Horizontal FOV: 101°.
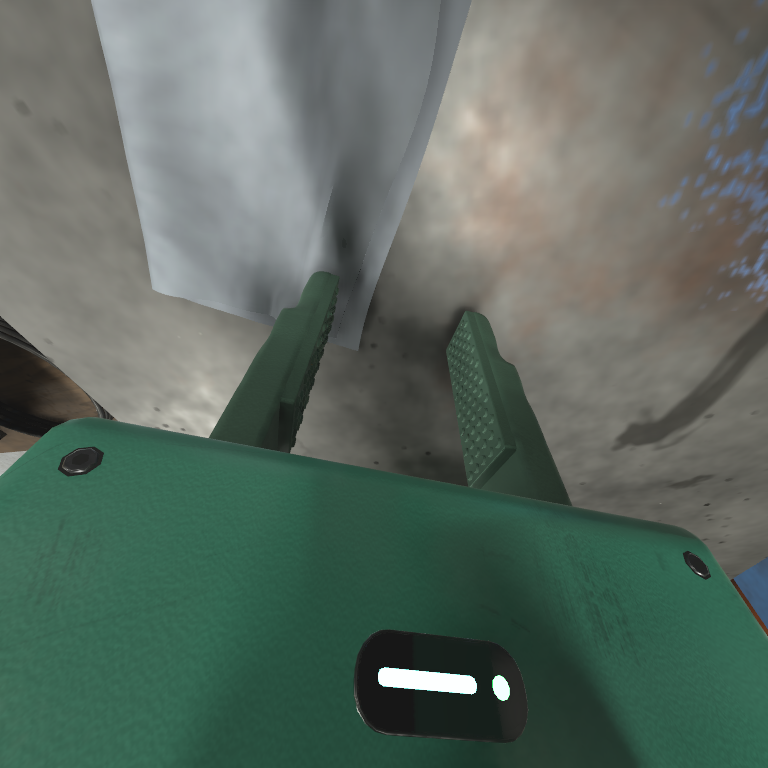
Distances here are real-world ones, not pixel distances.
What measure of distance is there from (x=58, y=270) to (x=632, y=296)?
0.814 feet

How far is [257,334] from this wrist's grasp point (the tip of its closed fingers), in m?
0.071

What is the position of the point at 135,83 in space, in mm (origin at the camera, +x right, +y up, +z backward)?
(-71, 86, -90)

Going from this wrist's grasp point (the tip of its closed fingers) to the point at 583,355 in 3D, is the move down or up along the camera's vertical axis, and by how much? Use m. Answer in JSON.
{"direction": "down", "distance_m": 0.021}

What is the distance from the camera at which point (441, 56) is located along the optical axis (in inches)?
3.47

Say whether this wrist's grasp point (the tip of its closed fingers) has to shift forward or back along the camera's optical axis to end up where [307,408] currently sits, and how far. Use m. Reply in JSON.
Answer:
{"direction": "forward", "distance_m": 0.049}

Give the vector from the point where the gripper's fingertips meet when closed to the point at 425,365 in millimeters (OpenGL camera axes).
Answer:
(16, -26, -22)

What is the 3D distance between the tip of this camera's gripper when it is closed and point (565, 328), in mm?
78

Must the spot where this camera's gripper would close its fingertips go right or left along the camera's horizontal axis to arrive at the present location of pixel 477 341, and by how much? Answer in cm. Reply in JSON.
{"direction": "right", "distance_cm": 2.8}

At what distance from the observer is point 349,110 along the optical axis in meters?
0.088

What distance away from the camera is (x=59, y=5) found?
86mm

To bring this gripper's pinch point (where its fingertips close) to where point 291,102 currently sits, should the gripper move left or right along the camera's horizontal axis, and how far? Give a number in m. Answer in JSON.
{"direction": "left", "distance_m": 0.034}

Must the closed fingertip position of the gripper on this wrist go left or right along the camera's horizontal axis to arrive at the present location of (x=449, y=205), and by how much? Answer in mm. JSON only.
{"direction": "right", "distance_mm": 18}

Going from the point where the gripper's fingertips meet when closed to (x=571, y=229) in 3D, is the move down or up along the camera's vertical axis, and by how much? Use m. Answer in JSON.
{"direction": "up", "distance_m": 0.022}

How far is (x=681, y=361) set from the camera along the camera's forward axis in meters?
0.155

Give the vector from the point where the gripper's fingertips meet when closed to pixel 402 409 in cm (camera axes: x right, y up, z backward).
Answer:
(0.5, -5.0, -4.5)

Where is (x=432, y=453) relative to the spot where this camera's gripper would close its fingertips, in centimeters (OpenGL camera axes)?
(2.7, -8.3, -7.3)

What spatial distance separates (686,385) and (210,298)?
0.239m

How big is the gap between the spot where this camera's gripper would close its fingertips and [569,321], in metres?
0.078

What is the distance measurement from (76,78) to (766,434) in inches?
13.92
